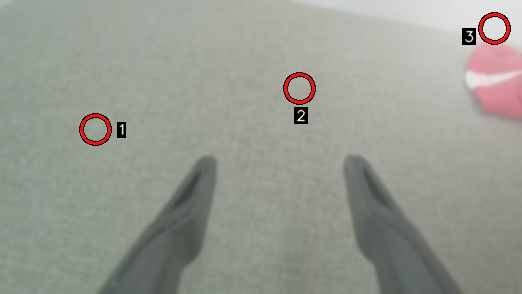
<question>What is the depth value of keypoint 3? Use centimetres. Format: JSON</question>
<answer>{"result_cm": 55.5}</answer>
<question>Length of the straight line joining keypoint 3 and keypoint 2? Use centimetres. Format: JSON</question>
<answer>{"result_cm": 53.1}</answer>
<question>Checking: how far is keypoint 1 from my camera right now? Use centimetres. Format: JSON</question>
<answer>{"result_cm": 20.1}</answer>
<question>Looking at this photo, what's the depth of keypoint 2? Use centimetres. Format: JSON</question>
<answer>{"result_cm": 24.3}</answer>
